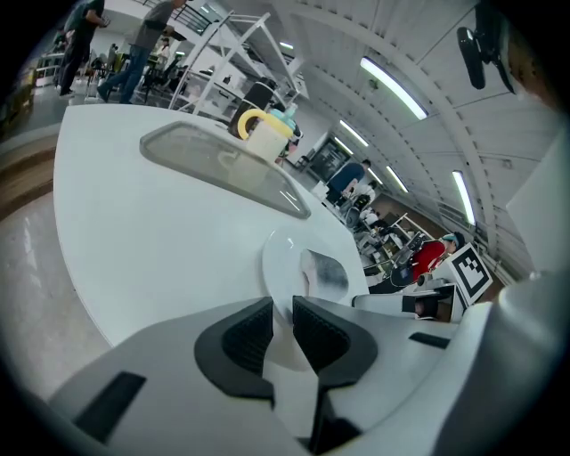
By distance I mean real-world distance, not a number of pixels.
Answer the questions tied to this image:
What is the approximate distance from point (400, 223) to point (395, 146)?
2546 millimetres

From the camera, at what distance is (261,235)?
0.179 meters

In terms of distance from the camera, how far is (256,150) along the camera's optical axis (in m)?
0.399

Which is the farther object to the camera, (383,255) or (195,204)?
(383,255)

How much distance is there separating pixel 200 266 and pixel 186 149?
224 mm

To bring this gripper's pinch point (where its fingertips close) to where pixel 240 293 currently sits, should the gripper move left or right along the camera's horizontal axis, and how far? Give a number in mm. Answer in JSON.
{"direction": "left", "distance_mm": 46}

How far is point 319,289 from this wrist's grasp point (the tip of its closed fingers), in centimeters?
4.4

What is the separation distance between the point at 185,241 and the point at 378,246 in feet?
15.124

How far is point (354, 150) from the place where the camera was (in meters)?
4.356

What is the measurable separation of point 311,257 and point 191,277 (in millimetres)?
123

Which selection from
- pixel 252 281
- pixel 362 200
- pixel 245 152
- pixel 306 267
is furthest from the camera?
pixel 362 200

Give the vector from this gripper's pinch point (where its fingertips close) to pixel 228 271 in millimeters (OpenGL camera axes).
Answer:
(-59, 15, -6)

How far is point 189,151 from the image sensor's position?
19.0 centimetres

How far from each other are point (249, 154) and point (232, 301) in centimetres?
42.2

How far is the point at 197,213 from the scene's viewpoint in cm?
13.3

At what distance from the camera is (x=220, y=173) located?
0.208 metres

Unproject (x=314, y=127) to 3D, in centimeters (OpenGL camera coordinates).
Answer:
(117.4, 384.2, -430.6)

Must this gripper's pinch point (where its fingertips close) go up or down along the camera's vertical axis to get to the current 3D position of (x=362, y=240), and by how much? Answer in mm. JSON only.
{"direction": "down", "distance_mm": 264}

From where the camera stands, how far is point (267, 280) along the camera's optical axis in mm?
128

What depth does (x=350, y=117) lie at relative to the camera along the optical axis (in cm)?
318.3

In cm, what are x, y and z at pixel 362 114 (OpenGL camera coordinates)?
(214.3, 315.7, -270.5)

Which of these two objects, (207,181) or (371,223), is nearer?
(207,181)

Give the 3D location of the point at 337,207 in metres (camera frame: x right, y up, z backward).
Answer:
(1.221, 0.506, -2.887)

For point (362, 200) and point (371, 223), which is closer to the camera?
point (362, 200)

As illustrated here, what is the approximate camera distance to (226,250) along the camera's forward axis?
0.129m

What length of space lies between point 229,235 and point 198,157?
17.0cm

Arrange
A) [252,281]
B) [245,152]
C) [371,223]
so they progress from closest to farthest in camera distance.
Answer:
[252,281], [245,152], [371,223]
